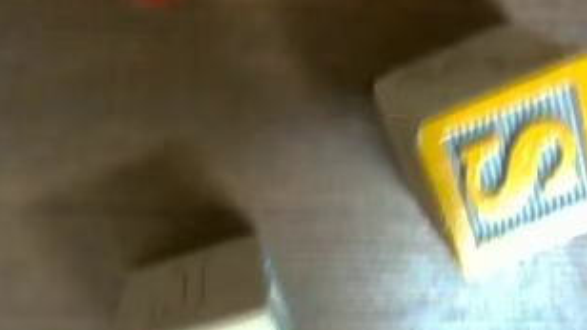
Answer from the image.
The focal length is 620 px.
Between the surface at [48, 187] and the surface at [433, 304], which is nearer the lens? Return JSON.
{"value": "surface at [48, 187]"}
What's the depth of the surface at [10, 247] in this frame in centimeters? Return JSON.
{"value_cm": 13.0}
how far away is the surface at [35, 73] from the surface at [10, 247]
Answer in centimeters. Return JSON.
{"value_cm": 3.9}
Need depth of the surface at [96, 151] from the camera. Answer in centimeters. Return JSON.
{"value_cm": 12.5}
Estimate the true distance between the surface at [323, 107] and the surface at [96, 151]. Answer in centimeters. Return JSON.
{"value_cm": 4.7}
What's the distance from my viewpoint to the surface at [35, 73] in centimeters? Return JSON.
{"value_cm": 11.8}
